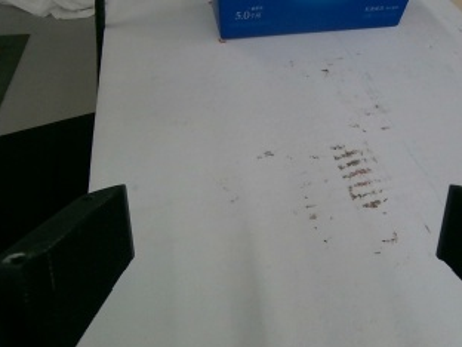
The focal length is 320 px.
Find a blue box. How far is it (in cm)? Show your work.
Pixel: (248, 18)
Edge pixels: (216, 19), (400, 19)
Size in the image = 400 - 216 = 184 px
True size ≈ 24.6 cm
Distance from the camera = focal length · true size / size in the image = 320 · 24.6 / 184 = 42.8 cm
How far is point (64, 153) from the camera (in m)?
0.430
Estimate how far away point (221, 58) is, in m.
0.387
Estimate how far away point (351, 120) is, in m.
0.335
